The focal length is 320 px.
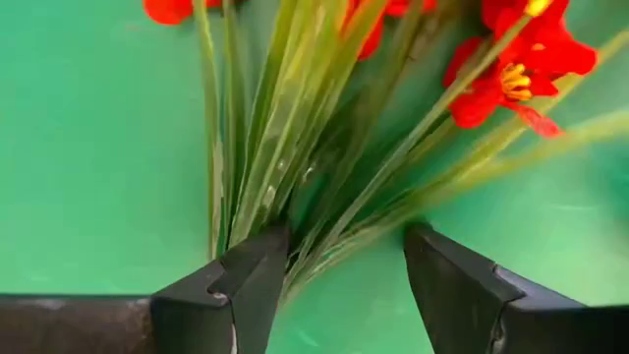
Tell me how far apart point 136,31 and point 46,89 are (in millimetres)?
35

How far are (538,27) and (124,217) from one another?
0.138 m

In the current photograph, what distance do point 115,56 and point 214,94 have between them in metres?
0.031

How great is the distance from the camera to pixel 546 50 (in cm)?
8.4

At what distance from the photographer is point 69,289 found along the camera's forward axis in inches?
4.64

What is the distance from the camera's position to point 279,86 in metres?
0.092

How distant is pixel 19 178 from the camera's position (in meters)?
0.106

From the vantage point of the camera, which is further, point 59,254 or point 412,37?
point 59,254

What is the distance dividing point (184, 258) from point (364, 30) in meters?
0.094

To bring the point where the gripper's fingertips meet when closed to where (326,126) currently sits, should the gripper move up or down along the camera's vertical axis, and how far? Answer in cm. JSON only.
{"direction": "up", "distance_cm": 3.5}

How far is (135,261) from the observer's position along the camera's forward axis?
0.370ft

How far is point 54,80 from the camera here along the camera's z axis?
0.316ft

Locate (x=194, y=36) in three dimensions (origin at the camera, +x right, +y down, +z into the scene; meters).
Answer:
(-0.036, -0.042, 0.092)

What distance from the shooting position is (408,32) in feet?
0.290

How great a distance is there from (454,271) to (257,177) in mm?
61

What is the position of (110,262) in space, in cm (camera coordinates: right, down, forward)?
(-7.4, 2.9, 11.3)

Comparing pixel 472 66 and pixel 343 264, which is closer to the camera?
pixel 472 66

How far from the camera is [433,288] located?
0.083 meters

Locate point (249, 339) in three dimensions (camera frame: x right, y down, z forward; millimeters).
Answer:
(-15, 34, 68)

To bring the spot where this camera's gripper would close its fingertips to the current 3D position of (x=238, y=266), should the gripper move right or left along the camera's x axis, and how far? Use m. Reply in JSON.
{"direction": "left", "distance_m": 0.028}

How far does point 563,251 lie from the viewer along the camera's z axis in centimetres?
10.3

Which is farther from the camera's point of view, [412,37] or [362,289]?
[362,289]

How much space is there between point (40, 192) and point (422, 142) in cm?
12.7

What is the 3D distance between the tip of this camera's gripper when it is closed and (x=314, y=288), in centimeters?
2.2

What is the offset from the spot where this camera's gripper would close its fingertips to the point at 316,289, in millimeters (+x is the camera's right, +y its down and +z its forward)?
(-10, 20, 3)
